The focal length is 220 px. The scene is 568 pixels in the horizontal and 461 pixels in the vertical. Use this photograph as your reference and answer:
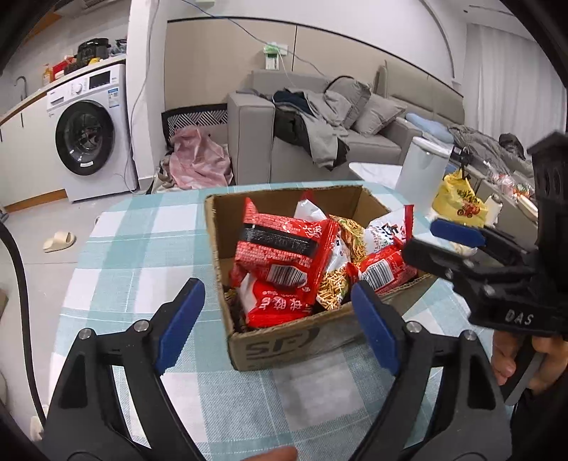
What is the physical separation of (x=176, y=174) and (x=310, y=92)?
1.067m

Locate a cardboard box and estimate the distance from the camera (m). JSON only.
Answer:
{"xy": [284, 346], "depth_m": 0.137}

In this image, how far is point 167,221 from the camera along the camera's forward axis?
339mm

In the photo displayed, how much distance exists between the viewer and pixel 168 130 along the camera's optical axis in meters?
1.468

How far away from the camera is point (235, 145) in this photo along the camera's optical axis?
1.153 meters

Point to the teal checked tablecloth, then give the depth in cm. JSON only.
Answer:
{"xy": [142, 248], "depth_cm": 28.4}

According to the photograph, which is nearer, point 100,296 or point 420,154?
point 100,296

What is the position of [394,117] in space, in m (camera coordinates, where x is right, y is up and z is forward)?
(0.889, 0.790, 1.352)

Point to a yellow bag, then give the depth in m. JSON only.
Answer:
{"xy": [457, 204], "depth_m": 0.566}

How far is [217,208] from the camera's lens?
0.749 feet

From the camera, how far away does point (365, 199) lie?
0.867ft

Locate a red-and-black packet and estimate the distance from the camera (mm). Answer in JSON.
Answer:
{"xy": [280, 253], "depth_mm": 142}

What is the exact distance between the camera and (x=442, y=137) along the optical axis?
4.994 ft

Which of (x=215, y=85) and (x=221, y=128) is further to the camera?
(x=221, y=128)

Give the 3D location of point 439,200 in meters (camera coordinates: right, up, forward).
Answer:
(0.591, 0.076, 0.636)

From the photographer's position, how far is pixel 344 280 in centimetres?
15.8

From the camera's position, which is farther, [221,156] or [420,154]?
[221,156]

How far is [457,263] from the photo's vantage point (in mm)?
97

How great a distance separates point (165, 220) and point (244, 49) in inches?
64.89

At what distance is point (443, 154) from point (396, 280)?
1.816ft

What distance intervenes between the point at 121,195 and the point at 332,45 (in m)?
2.054
